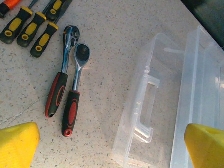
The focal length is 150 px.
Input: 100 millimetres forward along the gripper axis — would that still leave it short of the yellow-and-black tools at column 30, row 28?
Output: Yes.
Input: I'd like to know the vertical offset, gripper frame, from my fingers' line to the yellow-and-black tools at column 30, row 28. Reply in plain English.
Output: Moving 41 millimetres up aligns it.
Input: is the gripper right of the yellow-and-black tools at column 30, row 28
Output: Yes.
